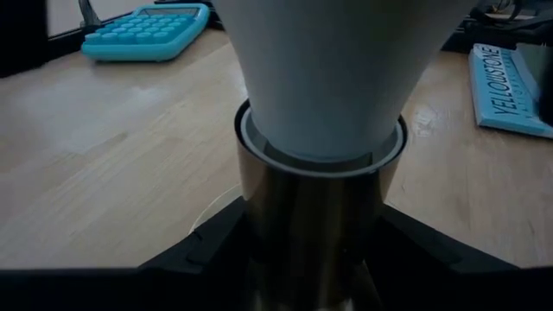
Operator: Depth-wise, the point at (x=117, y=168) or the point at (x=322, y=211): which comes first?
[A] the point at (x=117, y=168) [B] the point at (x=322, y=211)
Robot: B
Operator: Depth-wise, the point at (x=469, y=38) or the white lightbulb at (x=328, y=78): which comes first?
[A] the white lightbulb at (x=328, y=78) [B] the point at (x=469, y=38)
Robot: A
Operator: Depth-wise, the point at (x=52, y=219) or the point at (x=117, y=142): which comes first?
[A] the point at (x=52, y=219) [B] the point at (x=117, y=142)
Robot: A
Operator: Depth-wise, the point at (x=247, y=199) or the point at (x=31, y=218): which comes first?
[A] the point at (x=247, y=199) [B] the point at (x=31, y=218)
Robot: A
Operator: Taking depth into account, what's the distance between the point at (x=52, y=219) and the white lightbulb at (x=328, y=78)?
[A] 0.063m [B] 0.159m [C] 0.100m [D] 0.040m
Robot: B
